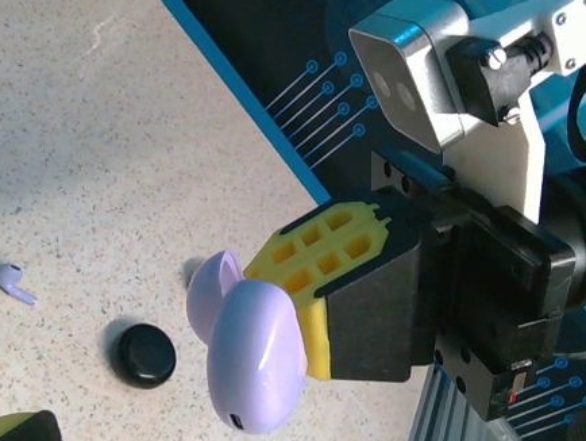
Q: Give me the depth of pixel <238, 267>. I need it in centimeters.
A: 17.8 cm.
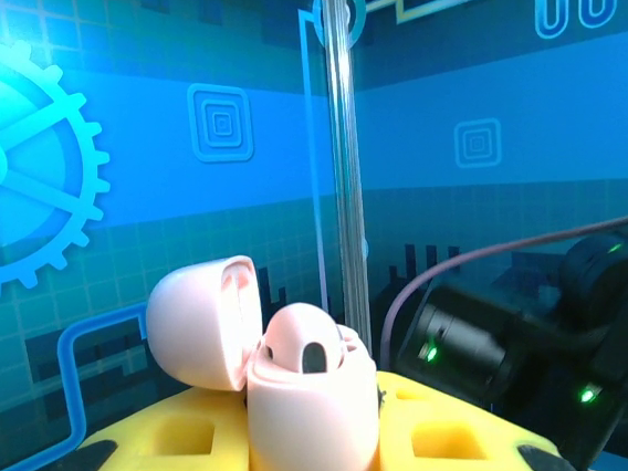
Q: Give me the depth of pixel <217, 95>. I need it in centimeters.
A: 65.7 cm.
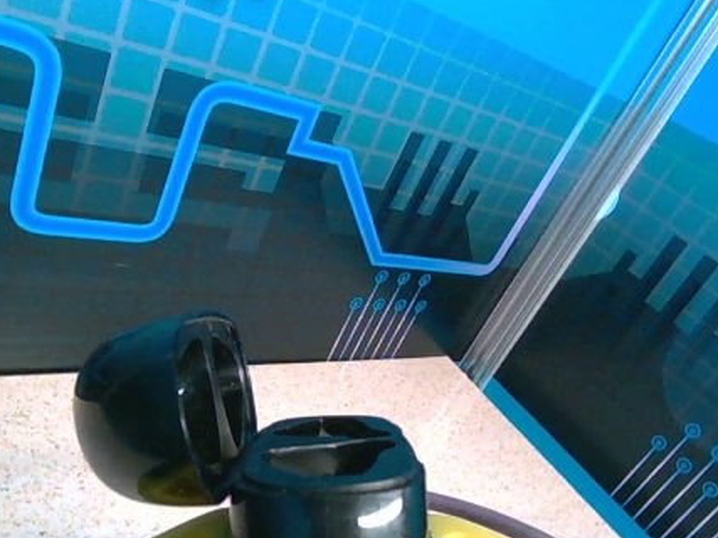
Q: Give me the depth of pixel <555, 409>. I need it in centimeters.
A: 90.0 cm.
